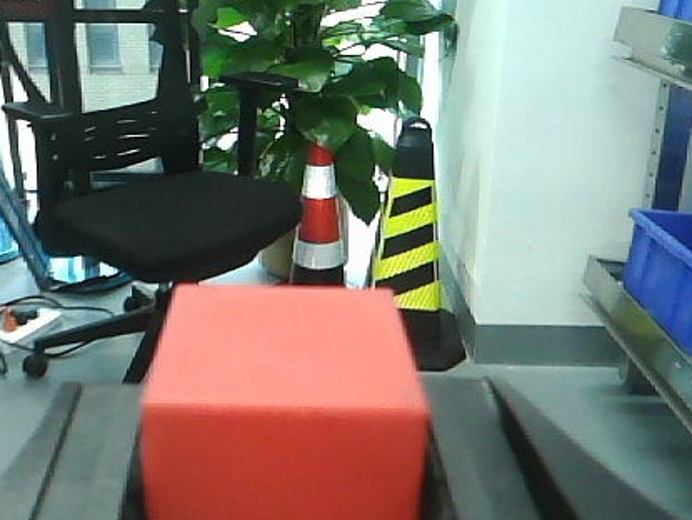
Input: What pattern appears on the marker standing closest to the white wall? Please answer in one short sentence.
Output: It bears diagonal black and yellow stripes.
Input: What's the 3D distance the point at (x=394, y=84) to the spot near (x=280, y=454)? Measure in feet. Roughly is fine. Format: JSON
Output: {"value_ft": 7}
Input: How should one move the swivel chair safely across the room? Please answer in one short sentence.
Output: Hold it by the backrest and roll it slowly, keeping its wheels clear of the cables on the floor.
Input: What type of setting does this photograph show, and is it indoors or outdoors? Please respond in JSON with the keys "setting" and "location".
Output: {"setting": "office or workspace", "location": "indoors"}
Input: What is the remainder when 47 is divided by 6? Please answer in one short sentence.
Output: The remainder is 5.
